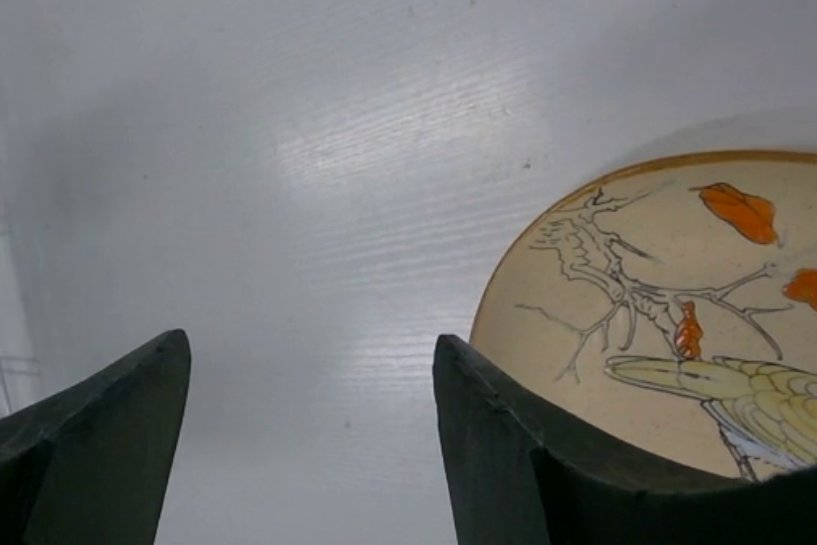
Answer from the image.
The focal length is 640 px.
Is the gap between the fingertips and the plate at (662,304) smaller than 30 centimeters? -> Yes
